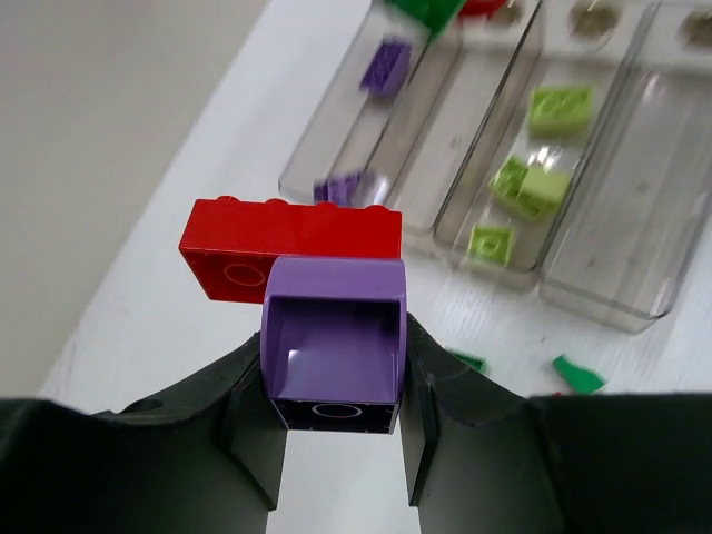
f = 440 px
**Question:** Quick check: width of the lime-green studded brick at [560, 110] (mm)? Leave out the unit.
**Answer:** 48

